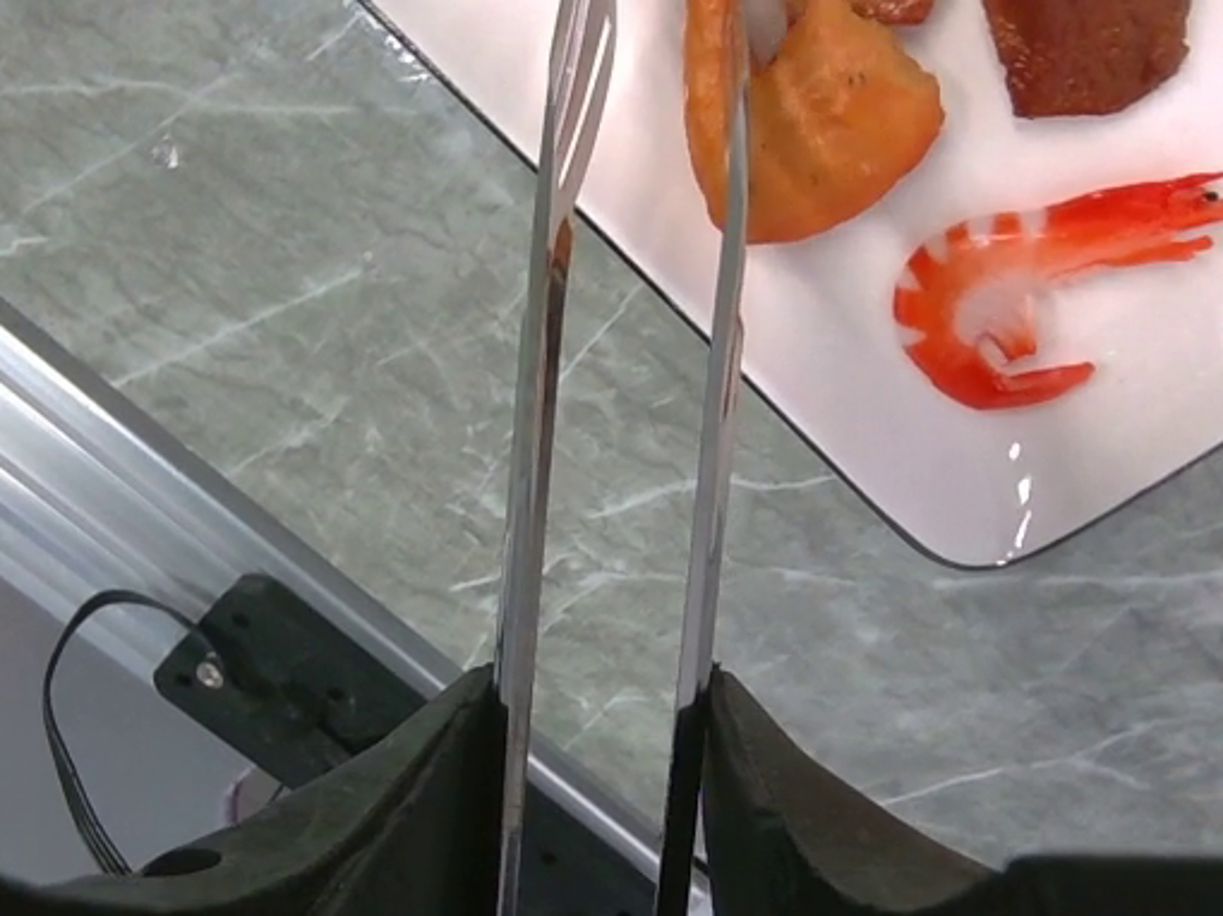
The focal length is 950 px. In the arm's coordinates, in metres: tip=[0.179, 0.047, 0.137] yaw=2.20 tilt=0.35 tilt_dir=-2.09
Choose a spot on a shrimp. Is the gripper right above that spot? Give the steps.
Shrimp: at (967, 286)
Going straight down, the gripper lands at: (688, 389)
Gap right in the picture ~ 0.065 m
Gap up in the picture ~ 0.037 m
Picture right, in the arm's axes = (cos(yaw), sin(yaw)) = (cos(2.20), sin(2.20)) = (-0.589, 0.808)
Picture up, in the arm's axes = (-sin(yaw), cos(yaw)) = (-0.808, -0.589)
Move = gap right * picture right + gap up * picture up = 0.065 * (-0.589, 0.808) + 0.037 * (-0.808, -0.589) = (-0.068, 0.031) m
New position = tip + move = (0.179, 0.047) + (-0.068, 0.031) = (0.111, 0.078) m
Distance to move = sqrt((-0.068)**2 + 0.031**2) = 0.075 m
Lined up (within 0.02 m)? 0.075 >= 0.02, so no
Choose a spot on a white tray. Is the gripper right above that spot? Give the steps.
White tray: at (1214, 341)
Going straight down, the gripper lands at: (688, 389)
Gap right in the picture ~ 0.120 m
Gap up in the picture ~ 0.026 m
Picture right, in the arm's axes = (cos(yaw), sin(yaw)) = (cos(2.20), sin(2.20)) = (-0.589, 0.808)
Picture up, in the arm's axes = (-sin(yaw), cos(yaw)) = (-0.808, -0.589)
Move = gap right * picture right + gap up * picture up = 0.120 * (-0.589, 0.808) + 0.026 * (-0.808, -0.589) = (-0.092, 0.082) m
New position = tip + move = (0.179, 0.047) + (-0.092, 0.082) = (0.087, 0.129) m
Distance to move = sqrt((-0.092)**2 + 0.082**2) = 0.123 m
Lined up (within 0.02 m)? 0.123 >= 0.02, so no
